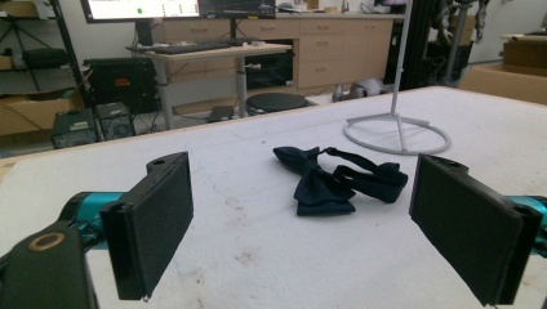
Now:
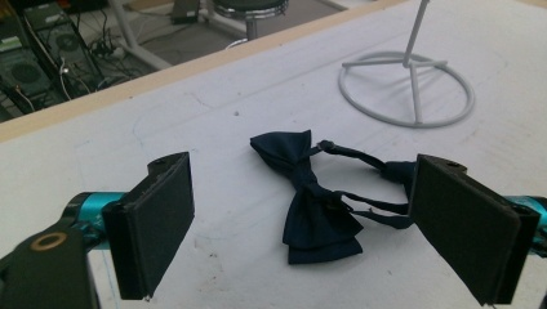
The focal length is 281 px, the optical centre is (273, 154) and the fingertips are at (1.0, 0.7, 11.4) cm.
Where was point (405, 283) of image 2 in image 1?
[390, 231]
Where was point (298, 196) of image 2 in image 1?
[306, 175]
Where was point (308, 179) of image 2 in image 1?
[315, 166]
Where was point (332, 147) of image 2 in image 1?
[335, 150]
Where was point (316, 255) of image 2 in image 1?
[318, 208]
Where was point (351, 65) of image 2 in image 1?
[353, 120]
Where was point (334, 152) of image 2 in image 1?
[337, 154]
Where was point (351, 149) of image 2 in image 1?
[350, 153]
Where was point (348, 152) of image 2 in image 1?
[348, 153]
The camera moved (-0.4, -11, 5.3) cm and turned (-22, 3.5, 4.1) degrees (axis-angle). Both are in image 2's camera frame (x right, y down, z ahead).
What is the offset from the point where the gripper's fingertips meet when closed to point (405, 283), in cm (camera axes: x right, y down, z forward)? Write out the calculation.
Match in image 1: (390, 231)
Lens distortion: small
With the camera's turn undone = (390, 231) rotated by (22, -3.5, -4.1) degrees = (369, 113)
Disparity in y = 113 − 283 = -170 px
Pixels from centre = 113 − 154 = -41 px
Depth = (focal length × move down − pixels from centre × move ahead) / disparity = (281 × (-11) − (-41) × 5.3) / (-170) = (-3091 − (-217.3)) / (-170) = -2873.7 / (-170) = 16.9 cm
Right of the camera ≈ 8.0 cm
Down from the camera ≈ 7.9 cm
Offset = (right, down, depth) − fingertips = (8.0, 7.9, 16.9) − (1.0, 0.7, 11.4) = (7.0, 7.2, 5.5) cm
Would closing now pinch that exact spot? no
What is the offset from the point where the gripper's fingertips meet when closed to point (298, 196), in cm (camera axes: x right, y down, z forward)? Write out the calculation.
Match in image 1: (306, 175)
Lens distortion: small
With the camera's turn undone = (306, 175) rotated by (22, -3.5, -4.1) degrees = (287, 62)
Disparity in y = 62 − 196 = -134 px
Pixels from centre = 62 − 154 = -92 px
Depth = (focal length × move down − pixels from centre × move ahead) / disparity = (281 × (-11) − (-92) × 5.3) / (-134) = (-3091 − (-487.6)) / (-134) = -2603.4 / (-134) = 19.4 cm
Right of the camera = (x − centre x) × depth / focal length = (298 − 273) × 19.4 / 281 = 1.7 cm
Down from the camera = (y − centre y) × depth / focal length = (196 − 154) × 19.4 / 281 = 2.9 cm
Offset = (right, down, depth) − fingertips = (1.7, 2.9, 19.4) − (1.0, 0.7, 11.4) = (0.7, 2.2, 8.0) cm
Would closing now pinch that exact spot? no
